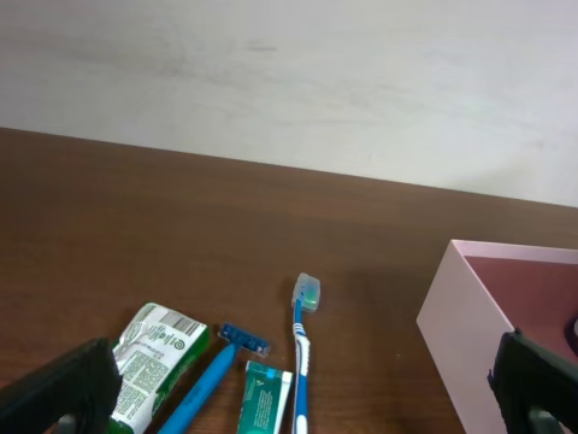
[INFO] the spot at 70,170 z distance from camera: 51.6 centimeters
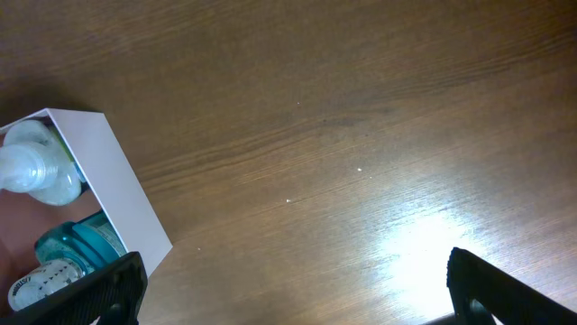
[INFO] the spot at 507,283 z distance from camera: 7.0 centimeters
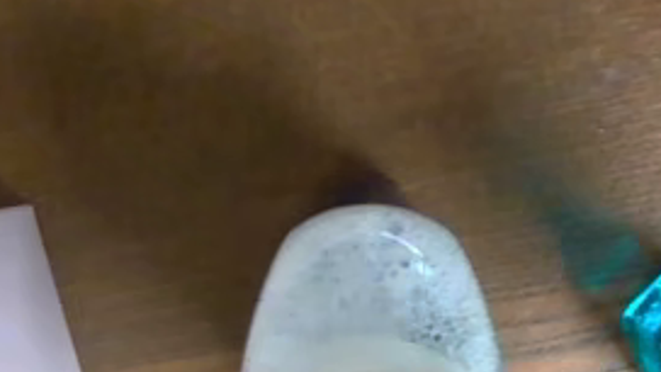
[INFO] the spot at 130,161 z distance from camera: 23.1 centimeters
